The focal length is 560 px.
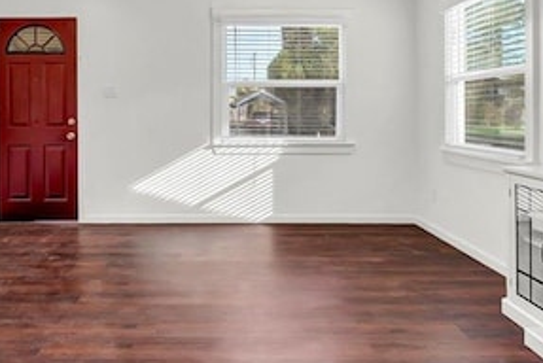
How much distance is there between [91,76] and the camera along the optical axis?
18.0 feet

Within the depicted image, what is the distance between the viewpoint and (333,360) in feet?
9.23

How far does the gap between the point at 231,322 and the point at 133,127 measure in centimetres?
294

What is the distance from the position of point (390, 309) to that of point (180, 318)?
1.23 meters

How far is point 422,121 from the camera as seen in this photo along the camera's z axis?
568 cm

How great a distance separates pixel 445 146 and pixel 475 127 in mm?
411

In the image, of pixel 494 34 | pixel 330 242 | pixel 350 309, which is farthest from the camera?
pixel 330 242

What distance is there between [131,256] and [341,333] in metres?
2.06

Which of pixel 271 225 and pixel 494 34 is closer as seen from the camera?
pixel 494 34

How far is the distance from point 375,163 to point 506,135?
177cm

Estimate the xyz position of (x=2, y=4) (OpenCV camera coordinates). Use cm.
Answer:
(-273, -179, 530)

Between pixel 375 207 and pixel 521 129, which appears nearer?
pixel 521 129

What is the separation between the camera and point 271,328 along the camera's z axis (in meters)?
3.18

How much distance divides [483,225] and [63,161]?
3.89m

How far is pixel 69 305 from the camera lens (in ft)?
11.2

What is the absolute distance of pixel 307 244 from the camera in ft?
16.6

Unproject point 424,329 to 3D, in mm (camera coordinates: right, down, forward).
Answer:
(793, 764, 3227)

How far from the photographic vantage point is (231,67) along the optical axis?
5629 millimetres

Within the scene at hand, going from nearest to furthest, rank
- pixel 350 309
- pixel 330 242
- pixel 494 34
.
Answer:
pixel 350 309 < pixel 494 34 < pixel 330 242

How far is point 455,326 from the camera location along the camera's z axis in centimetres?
329

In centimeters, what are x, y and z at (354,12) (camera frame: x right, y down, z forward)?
(83, -172, 563)

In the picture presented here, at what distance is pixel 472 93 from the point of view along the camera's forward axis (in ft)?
15.6

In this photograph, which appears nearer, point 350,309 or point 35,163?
point 350,309
